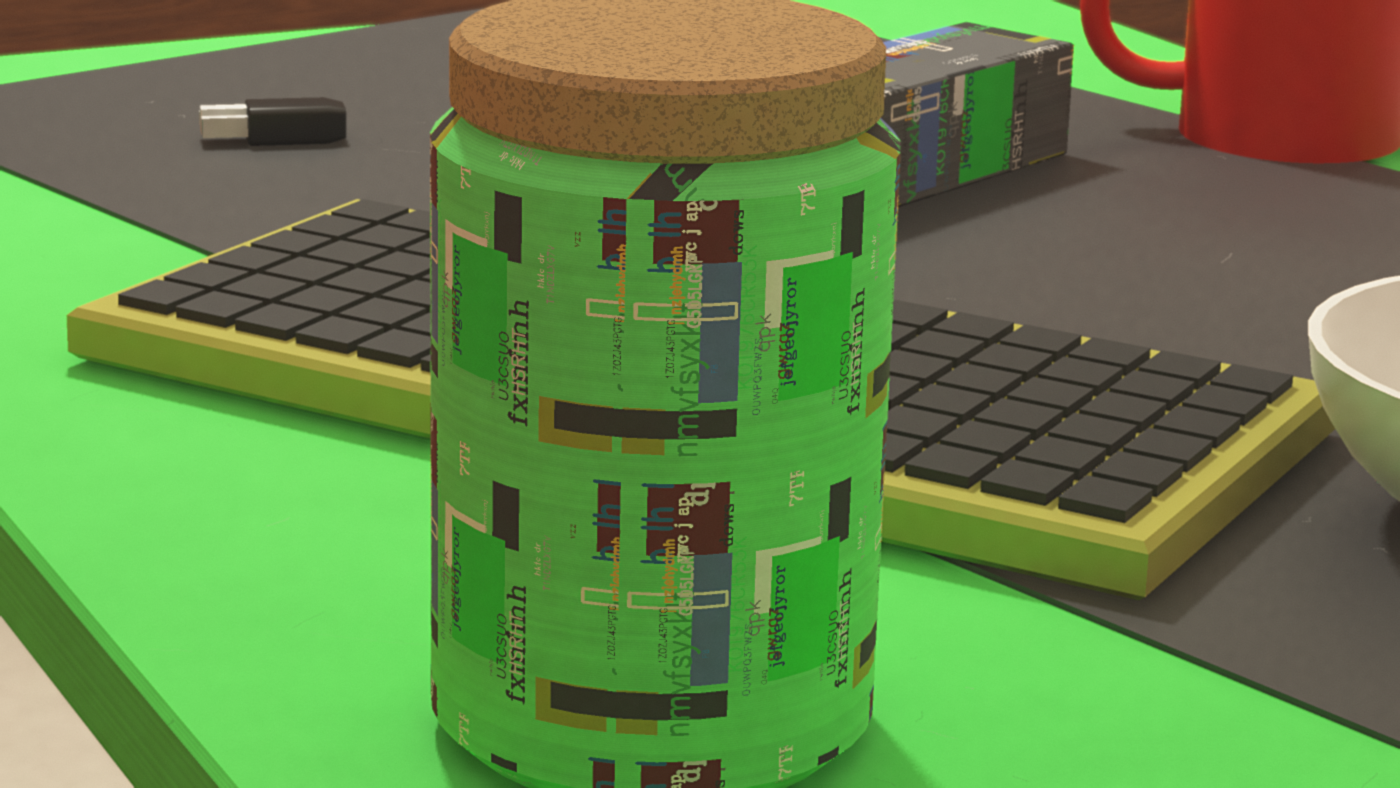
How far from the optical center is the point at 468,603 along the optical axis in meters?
0.590

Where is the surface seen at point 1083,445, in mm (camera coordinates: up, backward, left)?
(-12, -732, -89)

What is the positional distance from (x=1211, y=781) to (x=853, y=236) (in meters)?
0.133

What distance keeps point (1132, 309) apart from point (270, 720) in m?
0.349

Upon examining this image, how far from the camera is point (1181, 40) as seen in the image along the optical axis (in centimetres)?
403.5

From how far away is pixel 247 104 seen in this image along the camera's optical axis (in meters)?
1.032

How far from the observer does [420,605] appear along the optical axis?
2.231 ft

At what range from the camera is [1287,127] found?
3.428 ft

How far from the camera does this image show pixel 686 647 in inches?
22.62

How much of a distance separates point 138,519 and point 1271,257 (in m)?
0.378

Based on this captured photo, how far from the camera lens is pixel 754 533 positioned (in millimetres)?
571

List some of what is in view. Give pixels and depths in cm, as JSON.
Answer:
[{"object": "jar", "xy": [659, 389], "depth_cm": 55.8}]

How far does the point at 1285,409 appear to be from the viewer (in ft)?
2.525

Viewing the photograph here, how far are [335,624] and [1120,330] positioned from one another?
0.944ft

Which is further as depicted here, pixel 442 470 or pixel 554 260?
pixel 442 470

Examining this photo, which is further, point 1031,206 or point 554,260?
point 1031,206

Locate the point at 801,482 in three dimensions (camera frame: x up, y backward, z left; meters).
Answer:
(-0.016, -0.573, -0.018)

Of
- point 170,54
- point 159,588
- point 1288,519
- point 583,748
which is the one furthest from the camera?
point 170,54
